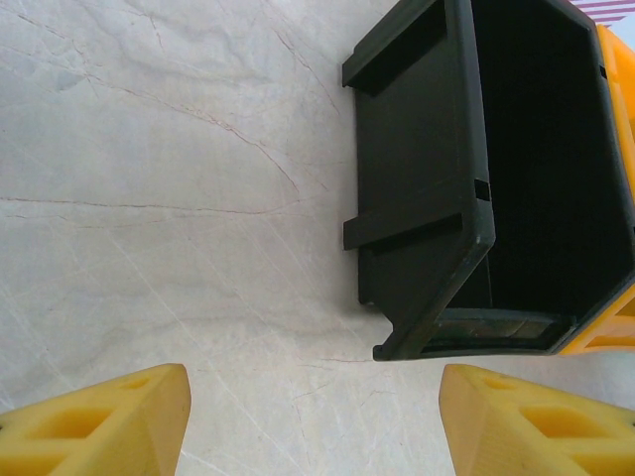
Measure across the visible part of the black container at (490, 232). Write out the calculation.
True span: about 12.9 cm
Edges: (358, 181), (624, 173)
Apparent span = sqrt((624 - 358)^2 + (181 - 173)^2) = 266 px
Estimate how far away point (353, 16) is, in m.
0.232
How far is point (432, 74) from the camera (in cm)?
16.0
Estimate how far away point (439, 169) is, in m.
0.149
